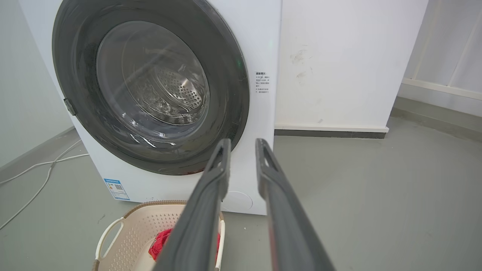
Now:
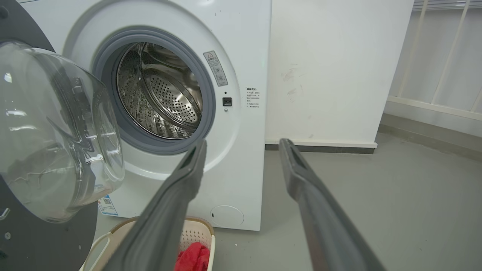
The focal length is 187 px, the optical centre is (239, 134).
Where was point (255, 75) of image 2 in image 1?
[265, 58]
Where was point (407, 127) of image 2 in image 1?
[421, 111]
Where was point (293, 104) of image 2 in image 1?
[303, 87]
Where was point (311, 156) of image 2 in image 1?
[319, 141]
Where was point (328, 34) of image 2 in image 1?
[341, 12]
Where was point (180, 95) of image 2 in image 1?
[186, 80]
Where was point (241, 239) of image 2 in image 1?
[250, 223]
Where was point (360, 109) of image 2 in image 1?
[373, 92]
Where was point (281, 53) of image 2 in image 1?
[290, 33]
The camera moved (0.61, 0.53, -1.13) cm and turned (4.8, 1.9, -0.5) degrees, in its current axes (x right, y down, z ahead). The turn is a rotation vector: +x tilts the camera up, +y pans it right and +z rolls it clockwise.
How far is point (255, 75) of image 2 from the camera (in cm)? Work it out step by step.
In image 1: (265, 58)
Lens distortion: small
Corrected for the turn = (265, 58) rotated by (-4.8, -1.9, 0.5) degrees = (259, 76)
Parallax in x = 259 − 255 = 4 px, too small to triangulate
Depth ≈ 41.1 cm
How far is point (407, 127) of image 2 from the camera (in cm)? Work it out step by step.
In image 1: (421, 111)
Lens distortion: too large to triangulate
Depth ≈ 131.0 cm
